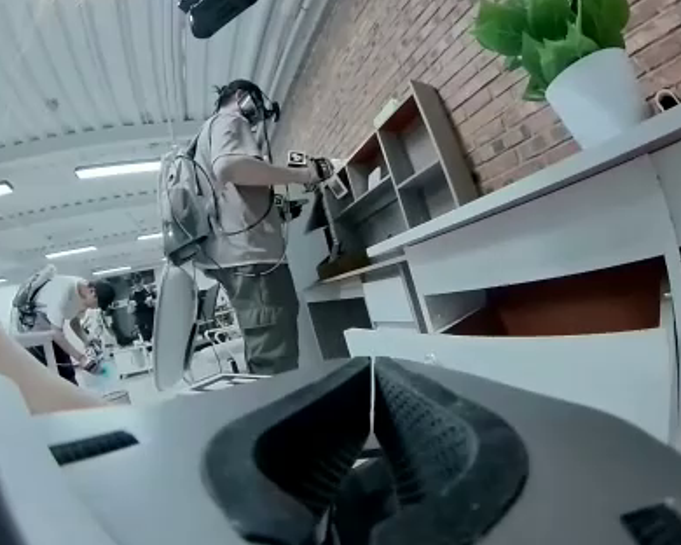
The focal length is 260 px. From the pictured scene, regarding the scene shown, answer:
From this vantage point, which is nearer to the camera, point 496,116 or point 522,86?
point 522,86

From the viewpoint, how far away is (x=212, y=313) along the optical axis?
257.2 cm

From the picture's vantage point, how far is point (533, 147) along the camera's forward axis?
1.940 feet

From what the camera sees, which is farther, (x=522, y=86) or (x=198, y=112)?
(x=198, y=112)

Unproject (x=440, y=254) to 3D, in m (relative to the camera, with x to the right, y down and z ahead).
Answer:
(0.133, -0.022, 0.335)

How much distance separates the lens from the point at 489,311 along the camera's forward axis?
395 millimetres

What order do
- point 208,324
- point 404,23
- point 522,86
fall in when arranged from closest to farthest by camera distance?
point 522,86, point 404,23, point 208,324

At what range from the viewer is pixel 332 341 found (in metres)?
1.40

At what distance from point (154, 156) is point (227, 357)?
9.192ft

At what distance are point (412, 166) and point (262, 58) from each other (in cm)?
192.1

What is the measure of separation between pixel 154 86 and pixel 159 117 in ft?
1.70

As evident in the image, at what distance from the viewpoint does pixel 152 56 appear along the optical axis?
1.63 meters

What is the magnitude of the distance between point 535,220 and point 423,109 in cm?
75.8

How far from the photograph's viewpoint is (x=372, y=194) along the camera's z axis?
1.19 metres

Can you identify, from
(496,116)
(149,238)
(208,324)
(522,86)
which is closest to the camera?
(522,86)

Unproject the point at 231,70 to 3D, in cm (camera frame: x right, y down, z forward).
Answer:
(-115.2, -193.9, 208.9)

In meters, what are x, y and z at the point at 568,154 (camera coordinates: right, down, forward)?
(0.614, -0.299, 0.511)

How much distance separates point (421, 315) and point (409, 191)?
1.863 ft

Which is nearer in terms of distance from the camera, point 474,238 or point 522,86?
point 474,238

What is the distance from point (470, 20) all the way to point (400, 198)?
720 mm

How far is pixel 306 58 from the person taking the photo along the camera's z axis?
1694 millimetres

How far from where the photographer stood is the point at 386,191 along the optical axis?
1176mm

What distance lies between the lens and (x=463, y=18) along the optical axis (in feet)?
1.97
